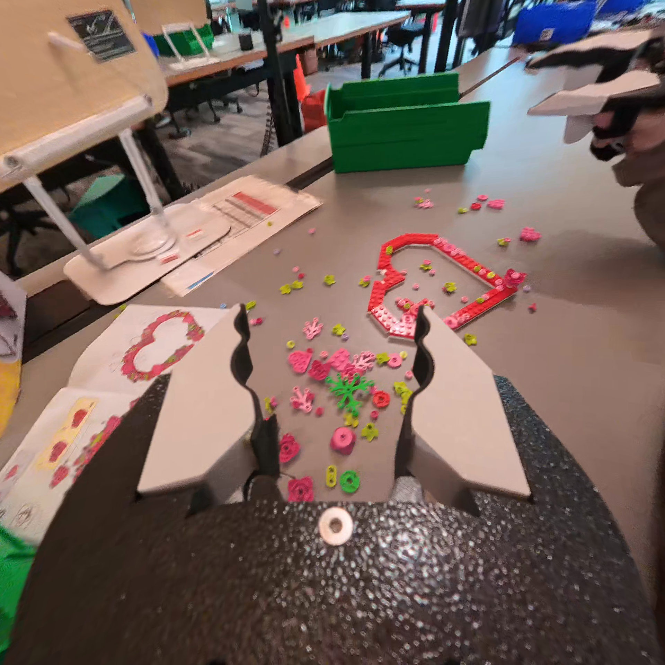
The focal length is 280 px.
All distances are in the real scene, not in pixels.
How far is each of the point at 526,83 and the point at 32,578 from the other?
139.3 centimetres

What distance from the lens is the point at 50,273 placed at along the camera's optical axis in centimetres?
43.3

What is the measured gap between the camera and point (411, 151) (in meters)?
0.532

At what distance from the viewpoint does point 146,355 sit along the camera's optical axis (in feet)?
1.036

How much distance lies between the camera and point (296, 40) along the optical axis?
1650mm

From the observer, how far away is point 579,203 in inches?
17.59

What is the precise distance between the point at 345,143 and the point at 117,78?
0.341 meters

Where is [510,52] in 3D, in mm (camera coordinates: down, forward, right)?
(-1215, 1211, 772)

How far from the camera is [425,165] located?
0.555 metres

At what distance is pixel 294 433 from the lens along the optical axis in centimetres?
25.8

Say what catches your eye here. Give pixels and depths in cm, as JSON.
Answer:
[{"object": "grey table", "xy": [539, 360], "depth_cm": 28.5}]

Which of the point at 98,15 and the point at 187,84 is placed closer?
the point at 98,15

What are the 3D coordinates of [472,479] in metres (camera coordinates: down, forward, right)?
(0.032, 0.061, 0.030)

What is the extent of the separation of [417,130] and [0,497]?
0.717 meters

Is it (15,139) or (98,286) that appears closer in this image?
(15,139)

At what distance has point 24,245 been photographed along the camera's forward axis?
1958mm

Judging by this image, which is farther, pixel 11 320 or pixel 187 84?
pixel 187 84

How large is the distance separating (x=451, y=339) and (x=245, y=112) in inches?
179.23
